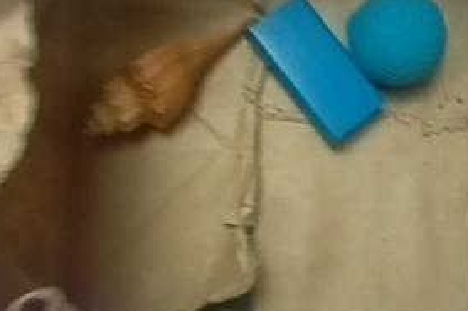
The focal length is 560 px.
If a robot correctly reported which side of the teal ball the blue block at pixel [293, 41] is on, what did it report, right or left?
[A] left
[B] right
[A] left
To move the blue block at pixel [293, 41] onto the spot of the teal ball by the shortest path, which way does it go in the image, right or left?
[A] right
[B] left
[A] right
